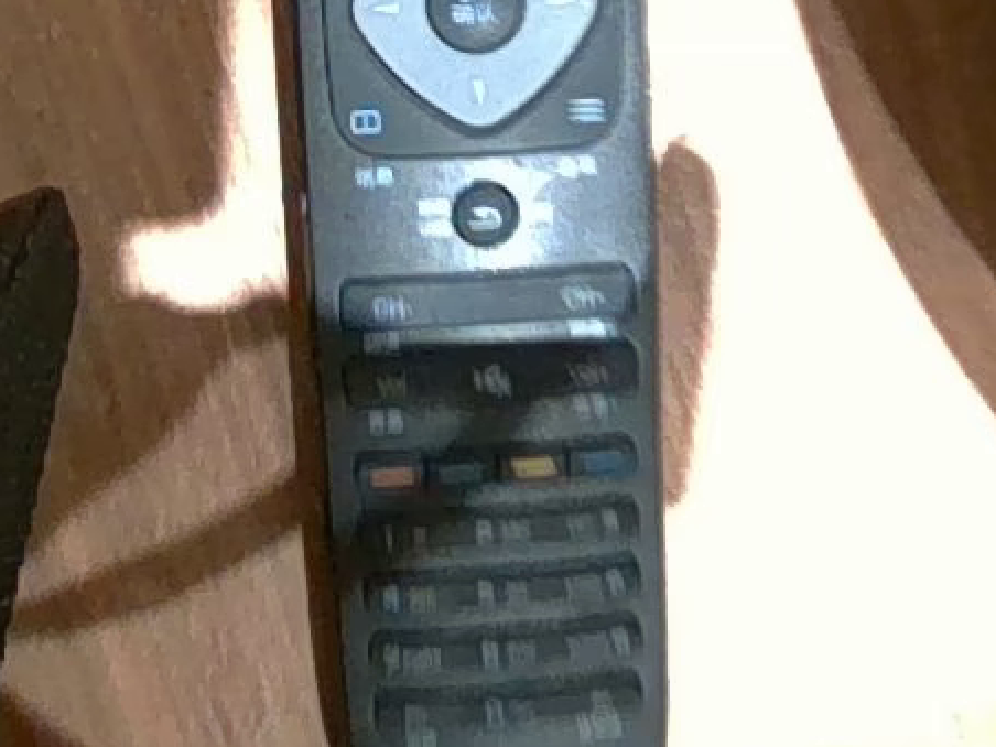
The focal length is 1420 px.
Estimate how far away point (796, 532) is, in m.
0.229
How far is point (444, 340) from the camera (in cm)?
19.1
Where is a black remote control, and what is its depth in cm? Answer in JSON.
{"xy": [472, 234], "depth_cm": 19.1}
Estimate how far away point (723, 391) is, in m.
0.226
